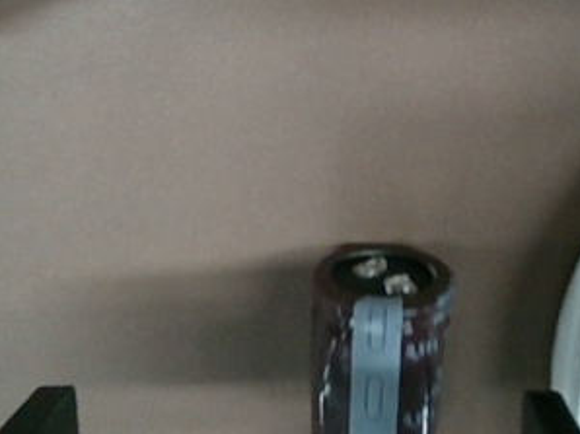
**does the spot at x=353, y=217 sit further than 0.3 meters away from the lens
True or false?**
false

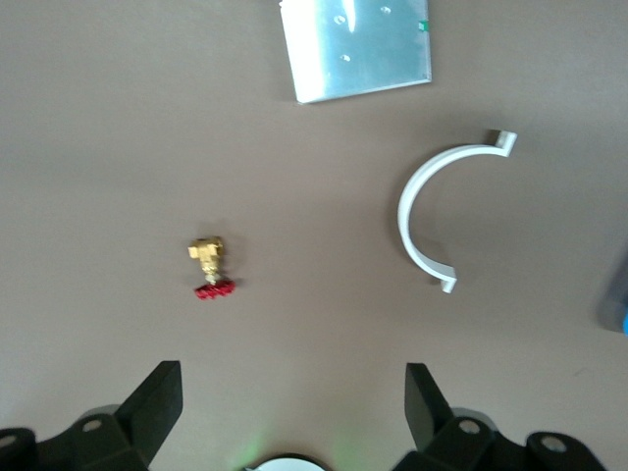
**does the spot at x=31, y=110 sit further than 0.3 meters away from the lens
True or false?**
true

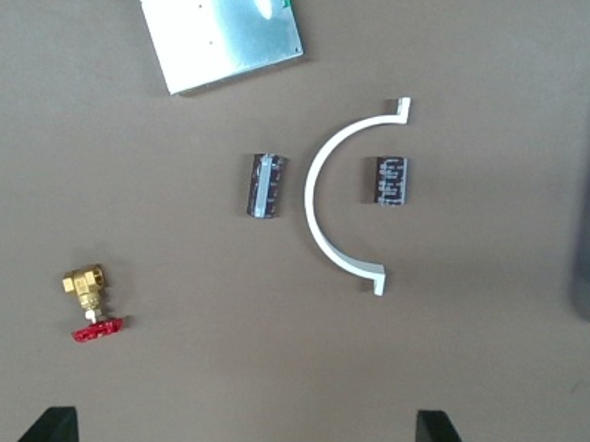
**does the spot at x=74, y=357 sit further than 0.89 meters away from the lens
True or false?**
false

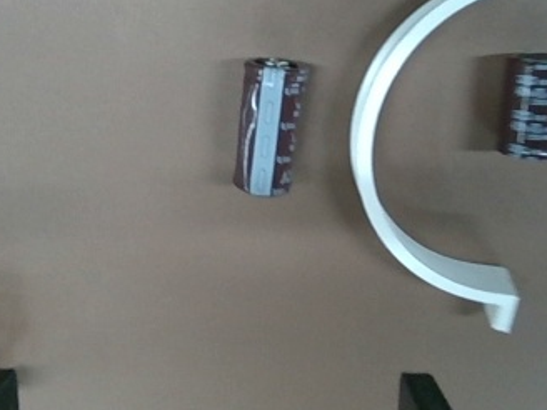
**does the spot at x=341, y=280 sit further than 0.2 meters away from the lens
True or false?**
true

